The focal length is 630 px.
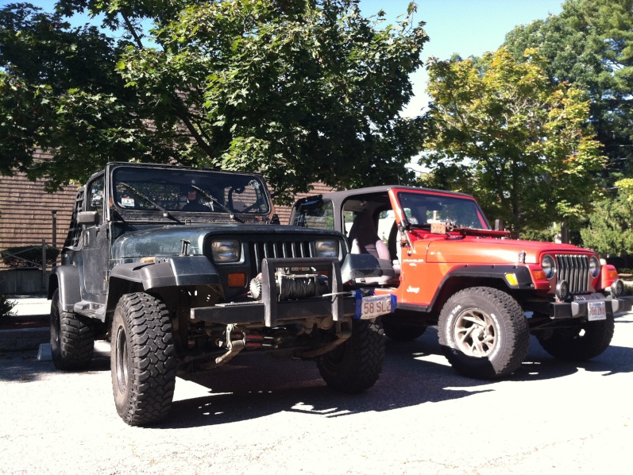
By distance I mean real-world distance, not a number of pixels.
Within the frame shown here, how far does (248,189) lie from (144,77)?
381 centimetres

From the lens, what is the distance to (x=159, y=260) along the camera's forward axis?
15.5 ft

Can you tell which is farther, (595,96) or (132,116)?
(595,96)

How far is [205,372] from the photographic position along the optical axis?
682cm

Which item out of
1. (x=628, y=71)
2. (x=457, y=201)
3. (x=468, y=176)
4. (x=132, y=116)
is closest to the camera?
(x=457, y=201)

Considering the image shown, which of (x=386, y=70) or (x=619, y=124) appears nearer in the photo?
(x=386, y=70)

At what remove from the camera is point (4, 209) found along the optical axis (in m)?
17.4

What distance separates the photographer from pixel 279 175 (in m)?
9.60

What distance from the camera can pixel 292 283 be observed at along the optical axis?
15.3ft

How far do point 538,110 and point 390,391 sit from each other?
12579 mm

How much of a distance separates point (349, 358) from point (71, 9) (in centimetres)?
856

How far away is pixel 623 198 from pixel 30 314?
2277 cm

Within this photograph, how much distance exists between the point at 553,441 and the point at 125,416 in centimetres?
305

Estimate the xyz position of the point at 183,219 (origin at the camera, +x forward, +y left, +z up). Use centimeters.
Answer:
(592, 124, 17)

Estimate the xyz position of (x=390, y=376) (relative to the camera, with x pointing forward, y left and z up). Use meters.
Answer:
(6.63, -0.77, -1.45)

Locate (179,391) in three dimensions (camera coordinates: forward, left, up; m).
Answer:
(5.90, 1.27, -1.43)

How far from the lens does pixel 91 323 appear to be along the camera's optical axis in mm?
6752

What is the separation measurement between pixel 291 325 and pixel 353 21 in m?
7.84

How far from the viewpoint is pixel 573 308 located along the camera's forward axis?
6.31m

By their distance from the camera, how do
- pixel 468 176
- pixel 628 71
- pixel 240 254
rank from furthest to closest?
pixel 628 71 > pixel 468 176 > pixel 240 254

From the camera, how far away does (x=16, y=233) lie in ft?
57.9

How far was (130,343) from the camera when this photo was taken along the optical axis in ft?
15.0

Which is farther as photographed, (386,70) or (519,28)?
(519,28)
